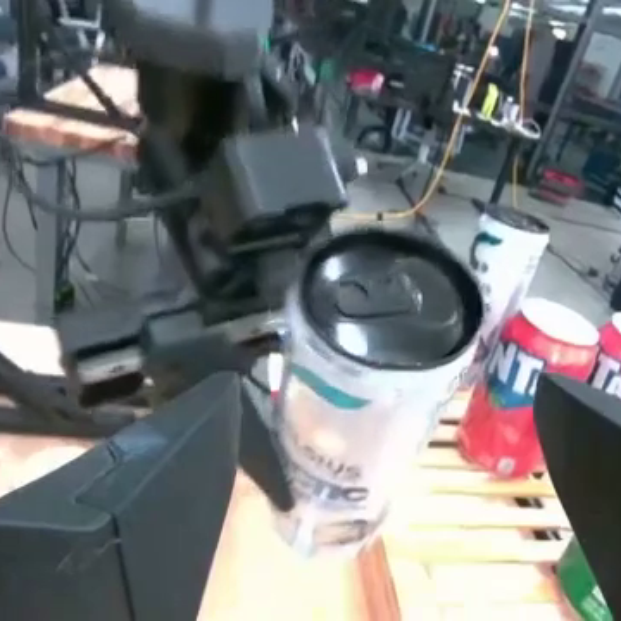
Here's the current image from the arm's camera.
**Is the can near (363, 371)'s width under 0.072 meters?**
yes

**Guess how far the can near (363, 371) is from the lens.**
around 150 millimeters

